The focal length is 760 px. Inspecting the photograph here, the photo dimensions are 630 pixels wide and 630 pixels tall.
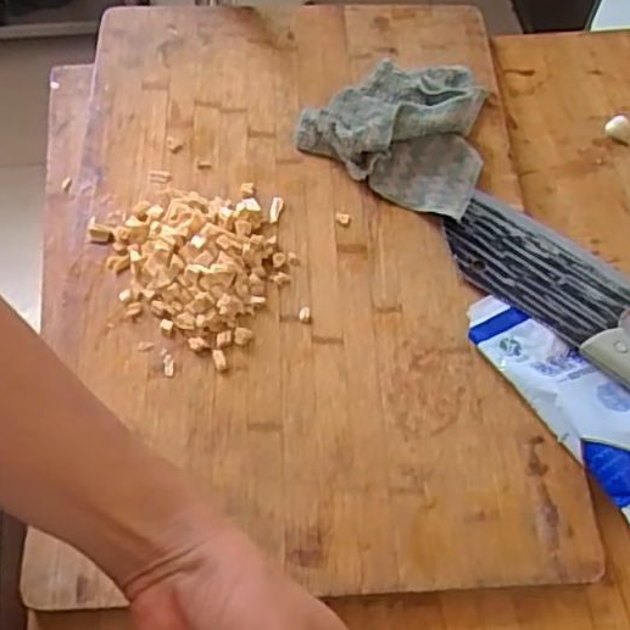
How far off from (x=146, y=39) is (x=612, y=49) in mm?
419

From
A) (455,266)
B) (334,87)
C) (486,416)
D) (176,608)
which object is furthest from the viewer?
(334,87)

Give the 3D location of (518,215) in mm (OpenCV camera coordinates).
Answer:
(153, -75, 569)

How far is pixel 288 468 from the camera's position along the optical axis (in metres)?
0.472

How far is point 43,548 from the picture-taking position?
0.442m

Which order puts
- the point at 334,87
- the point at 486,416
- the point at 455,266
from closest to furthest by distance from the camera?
the point at 486,416 → the point at 455,266 → the point at 334,87

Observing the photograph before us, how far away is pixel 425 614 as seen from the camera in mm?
452

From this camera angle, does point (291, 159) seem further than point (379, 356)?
Yes

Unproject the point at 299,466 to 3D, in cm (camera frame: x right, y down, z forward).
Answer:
(-1.0, 9.3, 47.3)

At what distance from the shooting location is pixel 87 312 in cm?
52.3

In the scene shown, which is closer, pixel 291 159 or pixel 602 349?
pixel 602 349

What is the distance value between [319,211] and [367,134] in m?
0.066

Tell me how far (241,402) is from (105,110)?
27.7cm

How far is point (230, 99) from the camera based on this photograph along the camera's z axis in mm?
624

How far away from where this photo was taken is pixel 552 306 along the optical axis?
53.3 cm

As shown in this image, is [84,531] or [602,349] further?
[602,349]

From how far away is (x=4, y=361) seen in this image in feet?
0.936

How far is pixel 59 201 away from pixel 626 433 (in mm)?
441

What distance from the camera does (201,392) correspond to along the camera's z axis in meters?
0.496

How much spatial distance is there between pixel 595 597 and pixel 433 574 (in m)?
0.103

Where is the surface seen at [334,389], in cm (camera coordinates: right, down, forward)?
(1.3, 4.9, 50.1)

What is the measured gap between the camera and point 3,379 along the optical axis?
0.926 ft

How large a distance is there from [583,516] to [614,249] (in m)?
0.221
